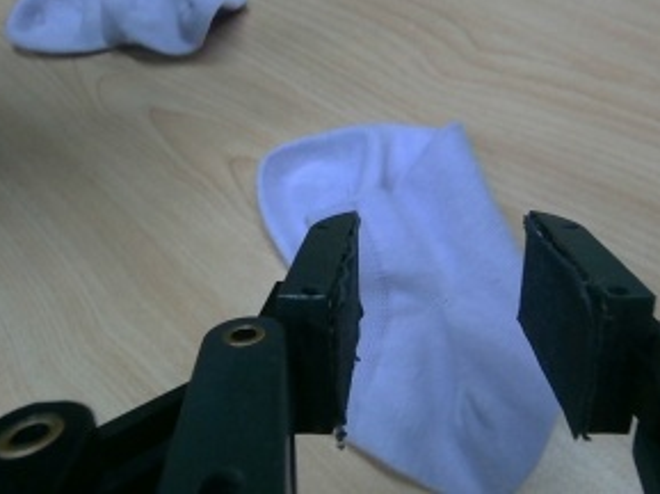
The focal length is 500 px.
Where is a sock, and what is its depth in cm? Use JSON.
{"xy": [83, 12], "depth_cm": 27.1}
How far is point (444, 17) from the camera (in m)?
0.255
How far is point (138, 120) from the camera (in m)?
0.228
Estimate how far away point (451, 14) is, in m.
0.255
